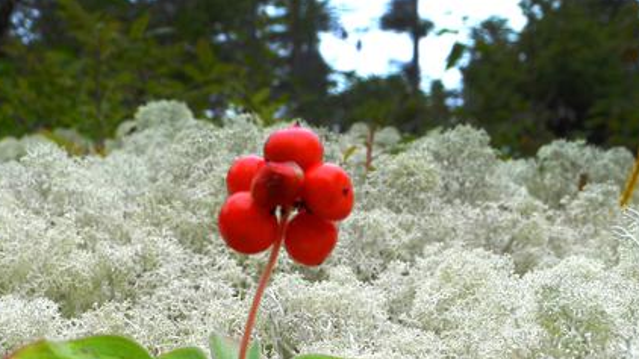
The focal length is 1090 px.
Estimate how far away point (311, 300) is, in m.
0.409
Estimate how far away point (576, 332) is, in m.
0.314
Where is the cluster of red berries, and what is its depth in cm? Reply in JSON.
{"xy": [286, 197], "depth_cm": 26.8}
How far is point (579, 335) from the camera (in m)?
0.313
